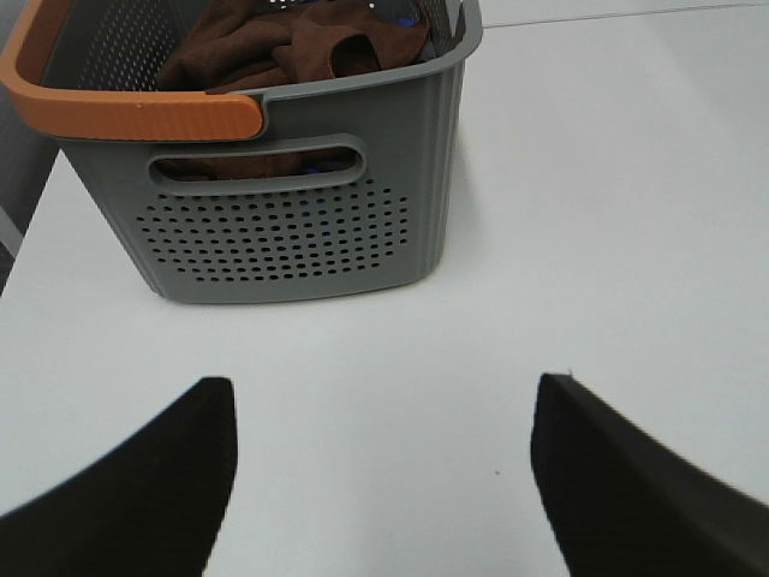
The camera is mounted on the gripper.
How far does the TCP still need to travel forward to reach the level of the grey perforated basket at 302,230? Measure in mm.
262 mm
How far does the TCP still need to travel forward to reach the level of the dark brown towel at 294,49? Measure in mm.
329 mm
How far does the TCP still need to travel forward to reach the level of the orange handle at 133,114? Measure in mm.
205 mm
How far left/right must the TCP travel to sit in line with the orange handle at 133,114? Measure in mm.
Left by 121 mm
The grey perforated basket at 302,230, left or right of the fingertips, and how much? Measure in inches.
Left by 1.9 in
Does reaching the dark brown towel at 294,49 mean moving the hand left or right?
Left
